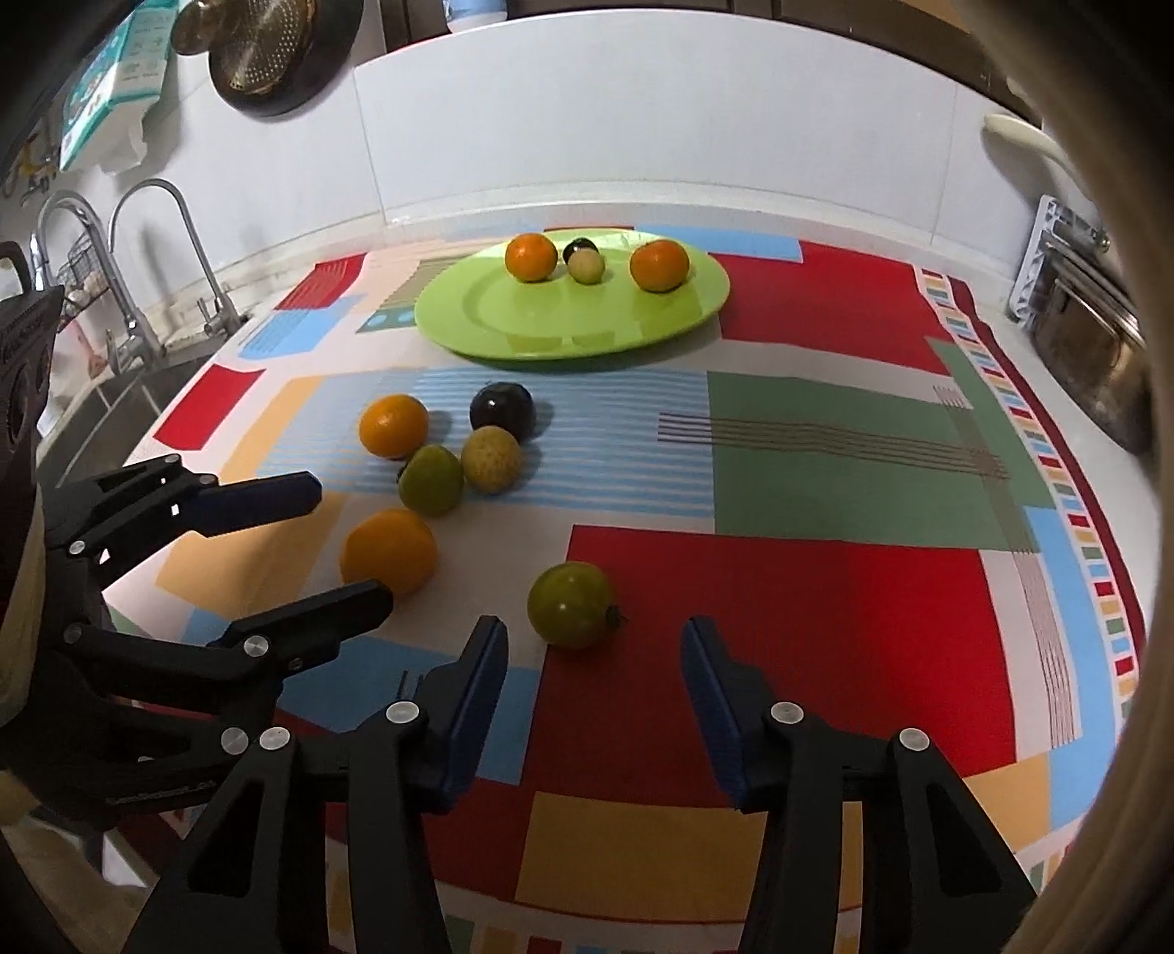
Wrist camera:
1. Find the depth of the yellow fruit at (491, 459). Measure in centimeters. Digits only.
17.7
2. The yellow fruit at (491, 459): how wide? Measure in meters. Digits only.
0.026
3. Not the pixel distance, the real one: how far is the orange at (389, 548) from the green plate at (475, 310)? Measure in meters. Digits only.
0.213
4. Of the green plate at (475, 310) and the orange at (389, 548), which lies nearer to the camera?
orange
